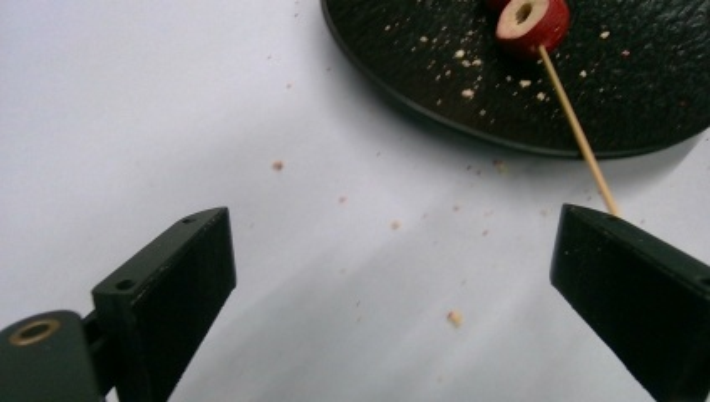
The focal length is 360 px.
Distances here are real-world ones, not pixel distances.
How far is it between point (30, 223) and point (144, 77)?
8.3 centimetres

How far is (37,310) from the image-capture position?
0.407 feet

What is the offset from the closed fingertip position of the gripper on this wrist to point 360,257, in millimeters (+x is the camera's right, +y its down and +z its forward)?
(-8, 14, 25)

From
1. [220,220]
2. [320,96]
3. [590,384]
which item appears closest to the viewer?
[220,220]

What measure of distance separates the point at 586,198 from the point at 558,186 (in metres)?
0.012

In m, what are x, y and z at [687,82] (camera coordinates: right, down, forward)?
(0.154, -0.055, 0.168)

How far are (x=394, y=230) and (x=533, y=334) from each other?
0.201 feet

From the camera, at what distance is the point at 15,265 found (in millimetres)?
132

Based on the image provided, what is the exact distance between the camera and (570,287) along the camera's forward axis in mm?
88

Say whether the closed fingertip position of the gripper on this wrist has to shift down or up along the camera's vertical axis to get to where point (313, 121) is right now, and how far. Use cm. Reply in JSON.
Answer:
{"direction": "up", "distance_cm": 4.5}

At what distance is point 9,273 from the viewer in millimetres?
130

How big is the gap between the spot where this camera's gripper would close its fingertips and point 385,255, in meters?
0.029

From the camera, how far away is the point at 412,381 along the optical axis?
11.8cm

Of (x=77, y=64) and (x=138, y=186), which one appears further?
(x=77, y=64)

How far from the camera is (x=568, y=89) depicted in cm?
17.3

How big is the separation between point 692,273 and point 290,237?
0.115 meters

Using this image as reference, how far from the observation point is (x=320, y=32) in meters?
0.201

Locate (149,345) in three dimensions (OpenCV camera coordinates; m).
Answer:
(-0.035, 0.025, 0.062)

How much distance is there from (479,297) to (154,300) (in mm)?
108

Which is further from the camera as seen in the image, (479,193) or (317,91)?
(317,91)

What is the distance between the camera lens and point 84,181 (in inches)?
5.89

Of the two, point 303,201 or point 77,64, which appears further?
point 77,64

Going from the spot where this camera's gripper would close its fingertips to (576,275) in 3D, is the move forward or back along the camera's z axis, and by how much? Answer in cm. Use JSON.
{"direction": "back", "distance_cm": 2.8}

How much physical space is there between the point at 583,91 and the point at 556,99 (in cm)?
1.7

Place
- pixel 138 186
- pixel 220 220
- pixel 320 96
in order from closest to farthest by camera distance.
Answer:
pixel 220 220, pixel 138 186, pixel 320 96

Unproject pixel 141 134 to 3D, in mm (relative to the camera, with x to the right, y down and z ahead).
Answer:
(-96, -30, 162)

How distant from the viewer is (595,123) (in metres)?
0.156
